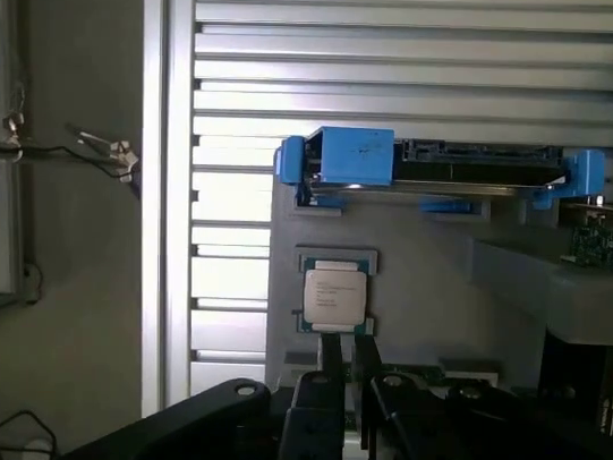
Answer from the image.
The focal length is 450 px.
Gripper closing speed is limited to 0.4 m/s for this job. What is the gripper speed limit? 0.4 m/s
What is the distance between the camera and the cpu @ 335,292? Give it in centimeters. 30.6
What is the depth value of the point @ 445,164? Give it in centimeters. 16.5
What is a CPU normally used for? Running a computer's instructions
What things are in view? CPU, blue-ended part, grey holders, slotted metal surface, black gripper, cables
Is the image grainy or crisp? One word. Grainy
